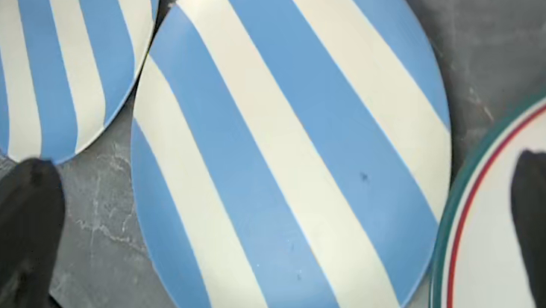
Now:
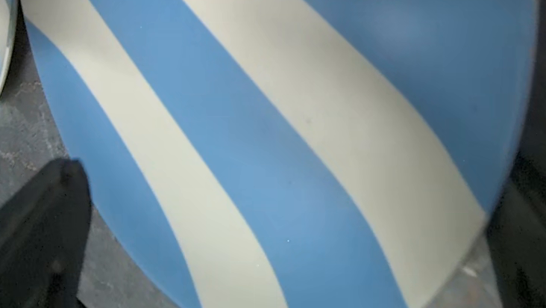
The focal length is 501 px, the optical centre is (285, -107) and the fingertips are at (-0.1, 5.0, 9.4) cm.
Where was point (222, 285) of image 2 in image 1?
out of view
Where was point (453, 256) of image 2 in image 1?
out of view
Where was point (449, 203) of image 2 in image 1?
[388, 296]
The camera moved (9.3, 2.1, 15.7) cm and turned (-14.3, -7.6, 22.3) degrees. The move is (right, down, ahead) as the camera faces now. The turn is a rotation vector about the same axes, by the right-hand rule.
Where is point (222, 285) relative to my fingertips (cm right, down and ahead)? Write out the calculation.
Match in image 1: out of view, so can't triangulate
Depth ~ 13.9 cm
Right of the camera ~ -1.7 cm
Down from the camera ~ 10.2 cm
Offset = (right, down, depth) - fingertips = (-1.7, 10.2, 13.9) - (-0.1, 5.0, 9.4) = (-1.6, 5.2, 4.5) cm
Between the fingers? no
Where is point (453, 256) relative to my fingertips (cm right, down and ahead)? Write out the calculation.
Match in image 1: out of view, so can't triangulate
Depth ~ 9.1 cm
Right of the camera ~ 3.1 cm
Down from the camera ~ 6.2 cm
Offset = (right, down, depth) - fingertips = (3.1, 6.2, 9.1) - (-0.1, 5.0, 9.4) = (3.2, 1.2, -0.3) cm
Between the fingers? maybe
